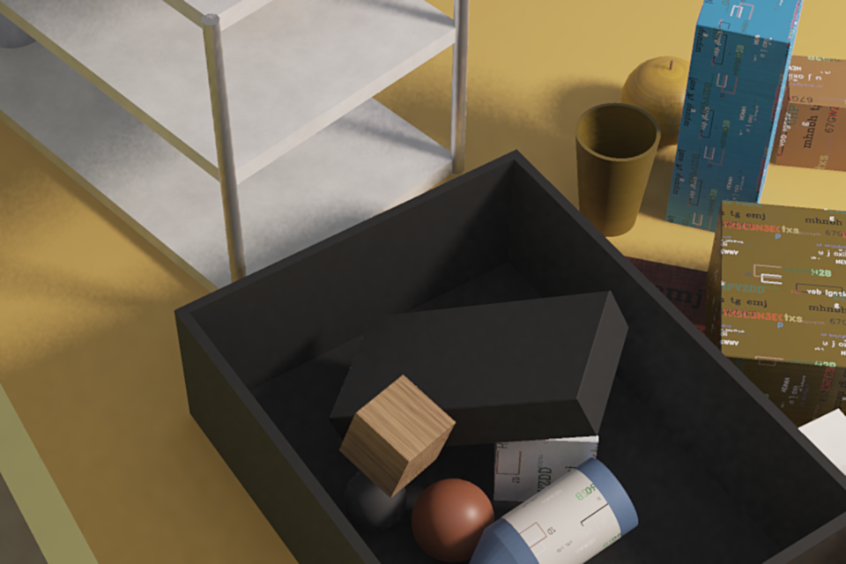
### The ball near column 451, row 519 vs the cup near column 611, row 178, which is nearer the lens?
The ball.

### Can you tell how far the box near column 730, row 106 is from the camera? Round it.
4 feet.

### Tell me how far into the scene point column 826, row 66 sits, measured from the camera. Round it.
5 feet.

### For this image, is point column 92, row 293 less than 10 feet away from the camera?
Yep.

### What depth would a depth sensor at the camera report for point column 345, row 214? Round it.
5 feet.

### Tell me how far into the scene point column 354, row 274 sits, measured from the camera. Round it.
4 feet.

### Need depth of point column 545, row 274 from the camera. Round it.
5 feet.

